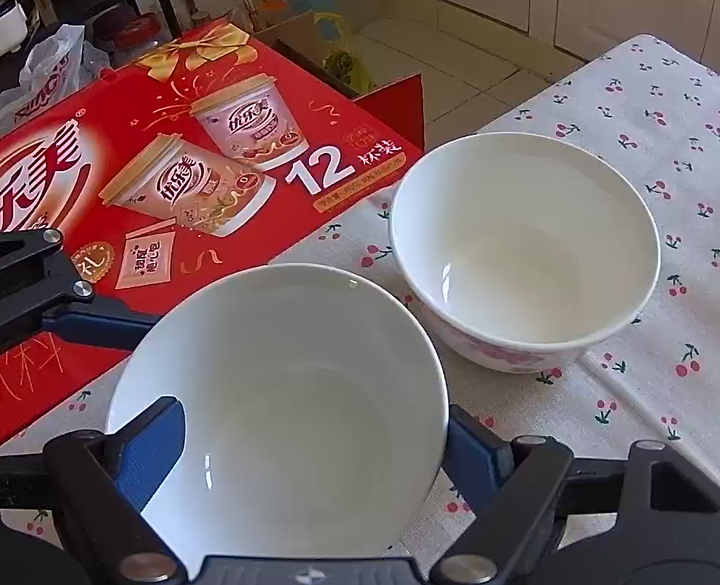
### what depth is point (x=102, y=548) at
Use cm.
5.8 cm

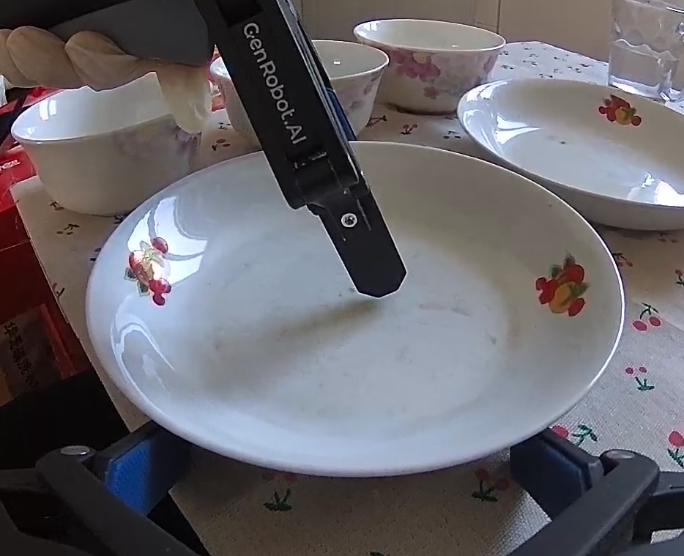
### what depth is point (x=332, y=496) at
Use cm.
14.2 cm

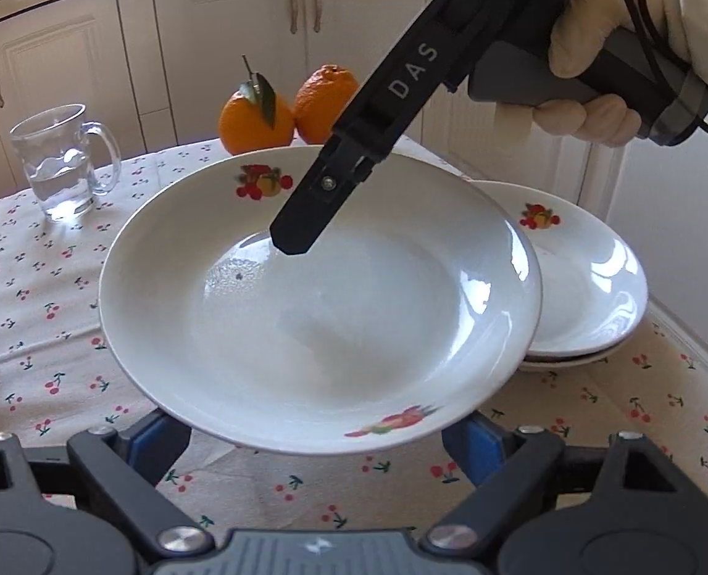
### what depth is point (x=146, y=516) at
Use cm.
6.1 cm

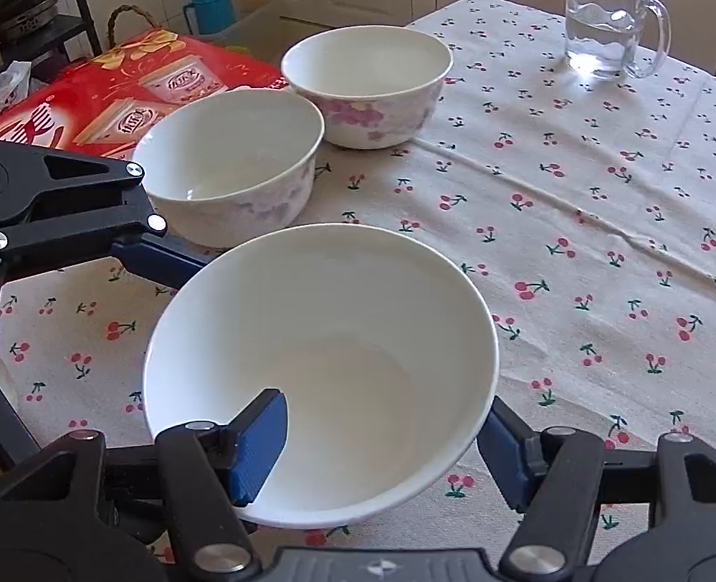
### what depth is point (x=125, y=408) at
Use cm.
23.2 cm

